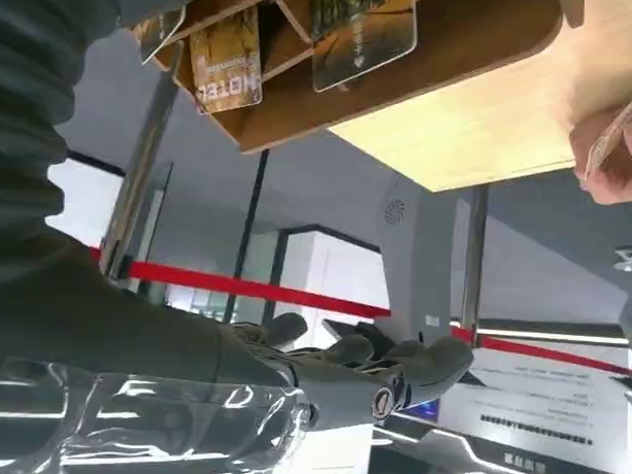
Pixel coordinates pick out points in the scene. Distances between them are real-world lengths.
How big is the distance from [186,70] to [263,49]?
5.4 centimetres

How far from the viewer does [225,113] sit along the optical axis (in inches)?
10.58

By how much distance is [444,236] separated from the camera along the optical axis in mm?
1515

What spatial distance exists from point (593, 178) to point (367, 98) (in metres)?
0.310

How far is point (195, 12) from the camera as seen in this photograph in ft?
0.726

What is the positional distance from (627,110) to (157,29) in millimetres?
346

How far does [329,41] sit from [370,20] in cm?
2.3

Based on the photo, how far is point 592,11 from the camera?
282mm

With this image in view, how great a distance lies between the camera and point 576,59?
0.329 meters

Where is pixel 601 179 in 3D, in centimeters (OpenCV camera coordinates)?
(27.2, -5.5, 39.7)

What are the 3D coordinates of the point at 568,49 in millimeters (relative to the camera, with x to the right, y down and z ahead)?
(193, -144, 321)

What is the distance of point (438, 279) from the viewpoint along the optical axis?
146.0 cm

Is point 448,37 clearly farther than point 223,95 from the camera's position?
No

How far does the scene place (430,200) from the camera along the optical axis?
149.7 cm

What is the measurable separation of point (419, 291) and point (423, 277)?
1.97 inches

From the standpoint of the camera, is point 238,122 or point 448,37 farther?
point 238,122

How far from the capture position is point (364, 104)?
0.207m

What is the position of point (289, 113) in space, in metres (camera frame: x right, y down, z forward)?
(-0.014, -0.069, 0.254)

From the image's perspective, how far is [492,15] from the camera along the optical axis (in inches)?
6.48

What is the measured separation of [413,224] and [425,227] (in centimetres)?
4.5
